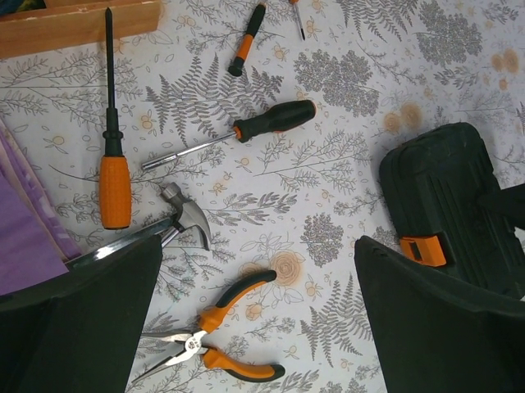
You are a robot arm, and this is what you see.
Q1. Would moving the gripper left in the camera's view bring it closer to the hammer @ (187, 216)?
Options: no | yes
A1. yes

Q2. If a plan requires the orange-handled pliers @ (214, 318) to be left of the gripper in the camera view, is that requirement met?
Options: yes | no
A2. yes

Q3. From the camera's view, is the claim 'the thin short driver @ (247, 42) is not right of the orange-handled screwdriver @ (116, 188)' mistaken?
Options: no | yes
A3. yes

Q4. Printing this photo line by line beginning at the top, would the hammer @ (187, 216) start printing earlier than the orange-handled pliers @ (214, 318)?
Options: yes | no
A4. yes

Q5. To shift a zoomed-in viewing window from the orange-handled screwdriver @ (116, 188) over to the orange-handled pliers @ (214, 318), would the window move right or left?
Options: left | right
A5. right

Q6. On which side should I place a label so it sits over the case @ (459, 205), left or right?
Options: right | left
A6. right

